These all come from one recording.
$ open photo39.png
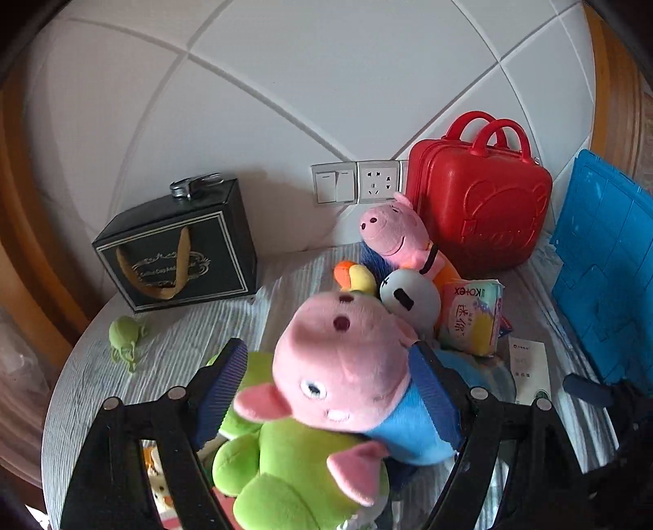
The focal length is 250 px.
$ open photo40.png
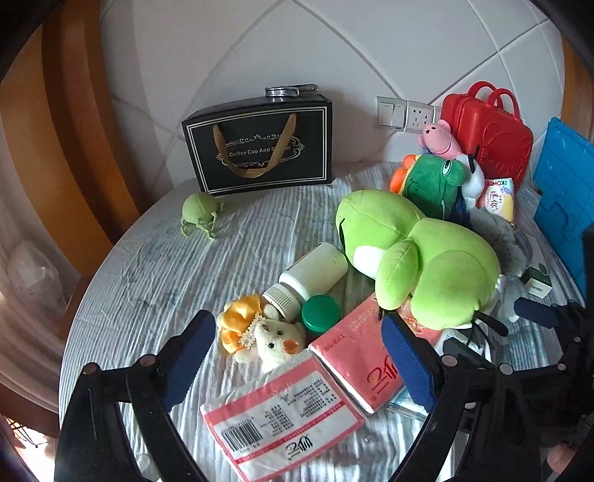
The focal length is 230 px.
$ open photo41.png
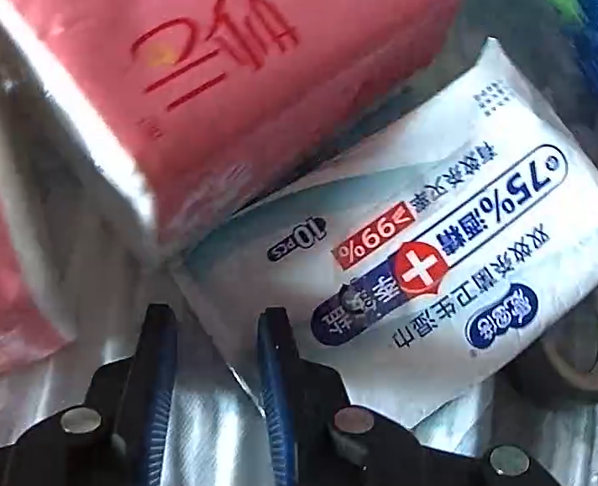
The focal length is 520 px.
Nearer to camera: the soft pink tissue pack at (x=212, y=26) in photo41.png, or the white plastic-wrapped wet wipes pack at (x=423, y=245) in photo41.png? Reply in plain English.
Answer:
Depth-wise, of the soft pink tissue pack at (x=212, y=26) in photo41.png and the white plastic-wrapped wet wipes pack at (x=423, y=245) in photo41.png, the nearer is the soft pink tissue pack.
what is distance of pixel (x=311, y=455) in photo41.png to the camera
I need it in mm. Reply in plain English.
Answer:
The camera is separated from pixel (x=311, y=455) in photo41.png by 79 mm.
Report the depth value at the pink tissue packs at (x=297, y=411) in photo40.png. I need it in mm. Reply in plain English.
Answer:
In camera coordinates, the pink tissue packs at (x=297, y=411) in photo40.png has a depth of 150 mm.
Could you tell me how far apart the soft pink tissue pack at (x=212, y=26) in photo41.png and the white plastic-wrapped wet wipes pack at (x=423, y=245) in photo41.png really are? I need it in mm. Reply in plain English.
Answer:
The vector from the soft pink tissue pack at (x=212, y=26) in photo41.png to the white plastic-wrapped wet wipes pack at (x=423, y=245) in photo41.png has a length of 70 mm.
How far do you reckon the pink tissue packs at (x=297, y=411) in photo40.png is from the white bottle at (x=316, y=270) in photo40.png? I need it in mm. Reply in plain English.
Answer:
The vector from the pink tissue packs at (x=297, y=411) in photo40.png to the white bottle at (x=316, y=270) in photo40.png has a length of 152 mm.
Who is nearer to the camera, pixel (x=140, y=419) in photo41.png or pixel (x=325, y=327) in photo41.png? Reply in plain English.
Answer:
Depth-wise, of pixel (x=140, y=419) in photo41.png and pixel (x=325, y=327) in photo41.png, the nearer is pixel (x=140, y=419) in photo41.png.
